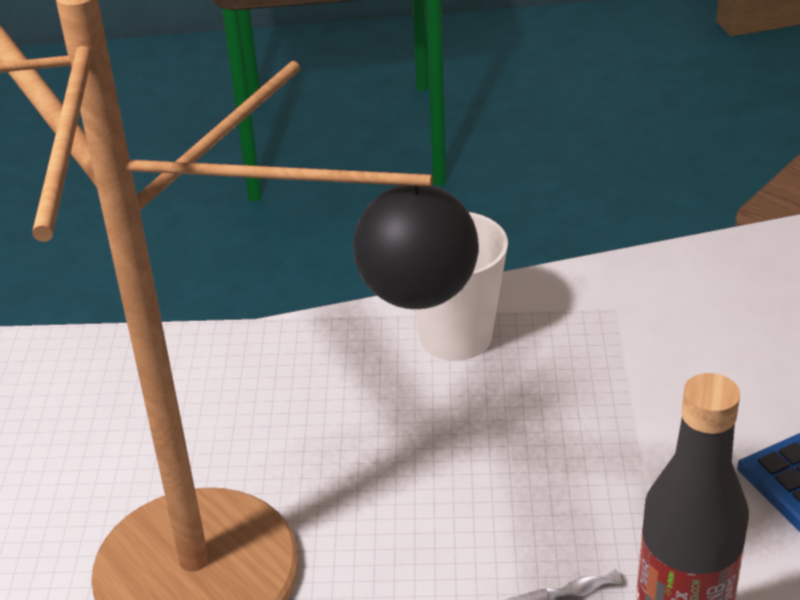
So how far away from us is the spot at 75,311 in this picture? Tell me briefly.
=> It's 2.608m away.
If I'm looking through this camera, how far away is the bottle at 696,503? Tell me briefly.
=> Looks like 0.786m.
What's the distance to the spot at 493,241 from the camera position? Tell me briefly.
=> About 1.118m.
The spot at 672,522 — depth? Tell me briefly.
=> The spot at 672,522 sits about 0.797m away.
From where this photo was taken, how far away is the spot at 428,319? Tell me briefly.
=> 1.109m or so.
